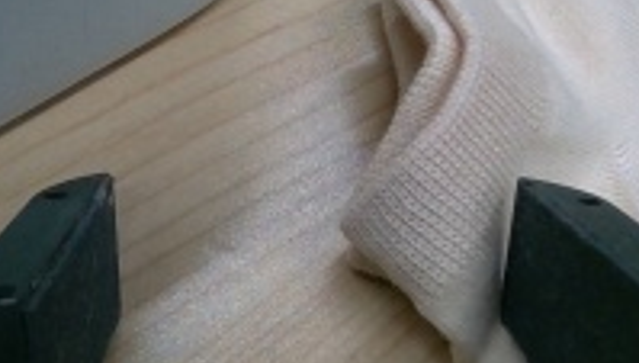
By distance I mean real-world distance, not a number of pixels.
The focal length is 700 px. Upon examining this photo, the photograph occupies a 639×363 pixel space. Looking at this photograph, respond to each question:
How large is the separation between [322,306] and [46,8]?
62mm

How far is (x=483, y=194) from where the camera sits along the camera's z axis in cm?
9.7

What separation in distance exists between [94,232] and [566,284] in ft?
0.181

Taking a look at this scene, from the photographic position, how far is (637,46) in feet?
0.477

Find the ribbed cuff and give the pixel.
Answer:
(467, 142)

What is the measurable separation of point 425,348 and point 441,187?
0.026 meters

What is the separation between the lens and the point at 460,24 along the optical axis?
0.099m

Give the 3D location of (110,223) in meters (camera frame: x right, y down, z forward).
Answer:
(-0.027, 0.005, 0.089)

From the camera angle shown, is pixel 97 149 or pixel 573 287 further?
pixel 97 149

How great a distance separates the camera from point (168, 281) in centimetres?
10.8

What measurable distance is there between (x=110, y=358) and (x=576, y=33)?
0.343ft

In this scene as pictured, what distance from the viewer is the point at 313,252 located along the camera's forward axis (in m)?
0.114

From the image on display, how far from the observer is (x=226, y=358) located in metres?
0.103

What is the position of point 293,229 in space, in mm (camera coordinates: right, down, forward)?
(-5, 8, 116)

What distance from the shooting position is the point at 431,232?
94 mm

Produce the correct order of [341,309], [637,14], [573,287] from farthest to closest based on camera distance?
[637,14], [341,309], [573,287]

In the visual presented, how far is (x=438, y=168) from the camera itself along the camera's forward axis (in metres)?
0.093

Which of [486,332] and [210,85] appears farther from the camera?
[210,85]
